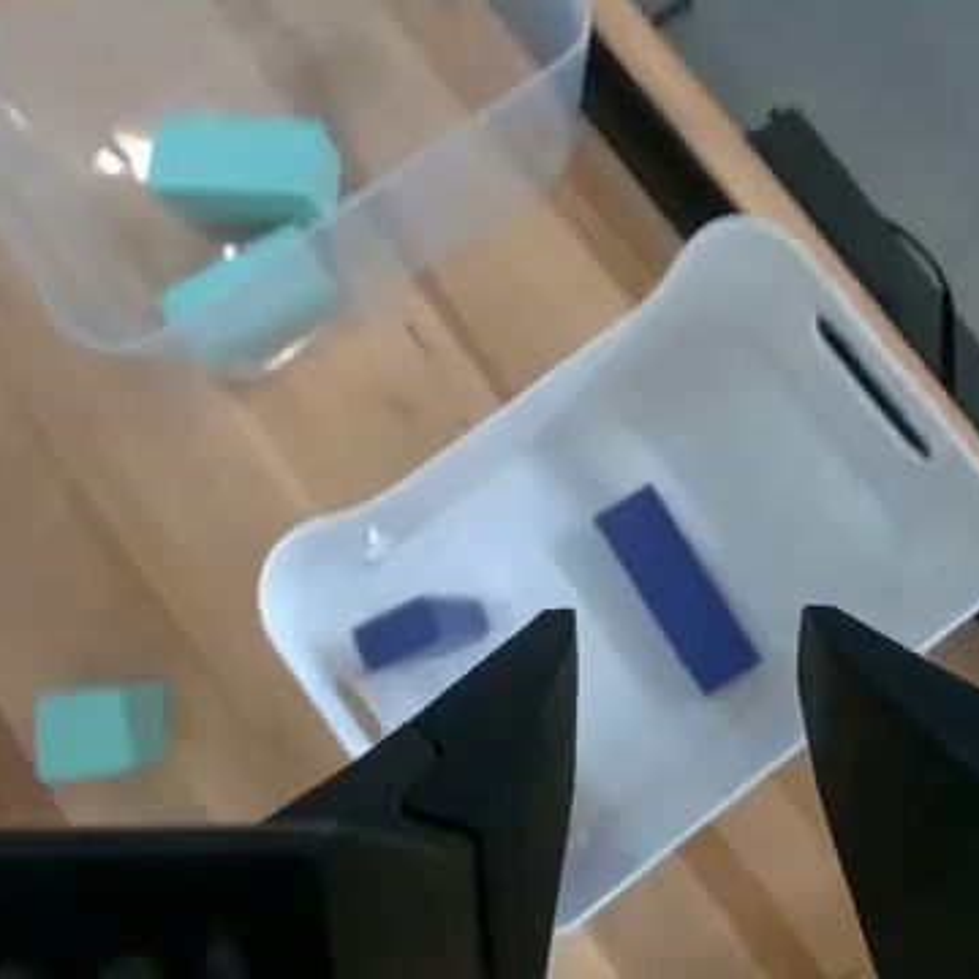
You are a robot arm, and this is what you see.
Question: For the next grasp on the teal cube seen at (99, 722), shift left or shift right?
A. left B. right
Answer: A

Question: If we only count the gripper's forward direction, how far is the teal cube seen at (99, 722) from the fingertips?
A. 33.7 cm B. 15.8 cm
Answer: B

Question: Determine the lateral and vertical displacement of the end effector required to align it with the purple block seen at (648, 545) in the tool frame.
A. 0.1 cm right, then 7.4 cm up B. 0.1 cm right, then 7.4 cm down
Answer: B

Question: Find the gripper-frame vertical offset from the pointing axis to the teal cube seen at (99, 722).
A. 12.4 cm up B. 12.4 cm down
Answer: B

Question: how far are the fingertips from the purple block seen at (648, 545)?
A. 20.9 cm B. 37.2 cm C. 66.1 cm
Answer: A

